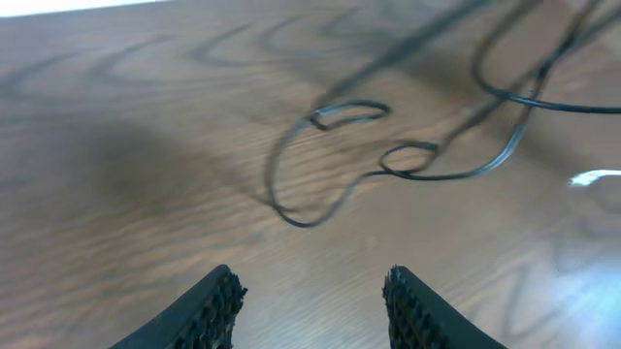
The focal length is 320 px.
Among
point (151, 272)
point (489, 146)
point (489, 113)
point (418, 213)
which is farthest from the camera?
point (489, 113)

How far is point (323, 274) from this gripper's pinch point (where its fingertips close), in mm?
245

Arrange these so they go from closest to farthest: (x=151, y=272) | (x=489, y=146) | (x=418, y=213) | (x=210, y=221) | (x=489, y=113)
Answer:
(x=151, y=272)
(x=210, y=221)
(x=418, y=213)
(x=489, y=146)
(x=489, y=113)

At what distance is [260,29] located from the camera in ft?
1.46

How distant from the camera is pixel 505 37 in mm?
627

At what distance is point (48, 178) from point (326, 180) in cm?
27.7

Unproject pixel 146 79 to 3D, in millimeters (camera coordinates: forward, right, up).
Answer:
(362, -193, 109)

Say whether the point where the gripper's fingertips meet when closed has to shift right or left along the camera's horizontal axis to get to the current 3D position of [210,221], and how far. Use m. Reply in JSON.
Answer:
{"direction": "left", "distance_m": 0.103}

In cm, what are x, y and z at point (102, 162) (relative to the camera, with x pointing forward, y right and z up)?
(31.2, -21.0, 1.2)

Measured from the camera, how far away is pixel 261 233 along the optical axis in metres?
0.33

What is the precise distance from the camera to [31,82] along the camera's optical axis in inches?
12.75

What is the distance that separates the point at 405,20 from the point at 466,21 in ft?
0.49

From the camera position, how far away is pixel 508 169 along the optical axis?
474mm

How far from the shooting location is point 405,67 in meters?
0.50

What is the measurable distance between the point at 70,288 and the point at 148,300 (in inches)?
2.49

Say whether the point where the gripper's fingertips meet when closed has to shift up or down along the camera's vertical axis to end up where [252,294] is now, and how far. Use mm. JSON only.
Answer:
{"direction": "down", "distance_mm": 82}

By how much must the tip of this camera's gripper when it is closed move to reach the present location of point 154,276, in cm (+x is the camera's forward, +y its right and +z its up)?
(19.0, -14.3, -5.9)

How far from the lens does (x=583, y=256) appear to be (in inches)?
17.57

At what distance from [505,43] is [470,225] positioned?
42.5 cm

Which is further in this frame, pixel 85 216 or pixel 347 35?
pixel 347 35

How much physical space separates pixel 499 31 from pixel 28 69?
76.0 centimetres

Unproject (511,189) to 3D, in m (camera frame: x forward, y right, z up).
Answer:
(0.458, 0.291, -0.022)

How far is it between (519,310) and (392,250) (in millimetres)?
178

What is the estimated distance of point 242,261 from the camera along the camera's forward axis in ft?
1.02

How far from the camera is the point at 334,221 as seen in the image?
358 millimetres

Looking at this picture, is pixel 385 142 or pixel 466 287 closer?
pixel 466 287

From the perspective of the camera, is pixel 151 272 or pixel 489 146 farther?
pixel 489 146
